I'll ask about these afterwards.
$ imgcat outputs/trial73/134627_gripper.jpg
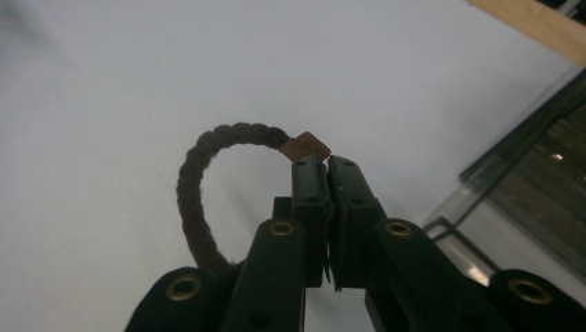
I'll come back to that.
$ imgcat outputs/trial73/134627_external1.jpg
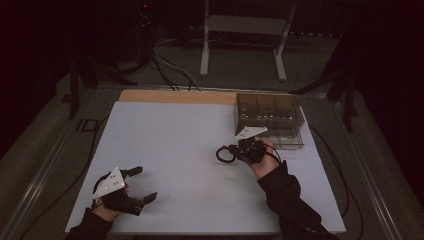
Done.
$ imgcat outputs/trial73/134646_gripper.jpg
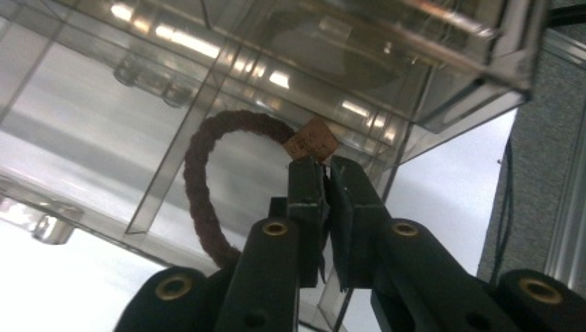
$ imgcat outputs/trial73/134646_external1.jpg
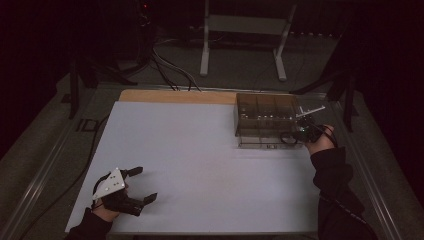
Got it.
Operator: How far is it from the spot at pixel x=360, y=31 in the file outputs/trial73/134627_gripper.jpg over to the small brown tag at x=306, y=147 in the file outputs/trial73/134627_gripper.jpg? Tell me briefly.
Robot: Roughly 20.7 cm in a straight line.
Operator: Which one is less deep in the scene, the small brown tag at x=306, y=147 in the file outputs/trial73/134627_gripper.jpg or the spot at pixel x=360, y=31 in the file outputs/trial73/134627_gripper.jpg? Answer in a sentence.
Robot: The small brown tag at x=306, y=147 in the file outputs/trial73/134627_gripper.jpg is nearer the lens.
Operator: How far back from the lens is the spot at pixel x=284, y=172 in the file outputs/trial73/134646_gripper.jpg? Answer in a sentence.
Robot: It's 16.1 cm away.
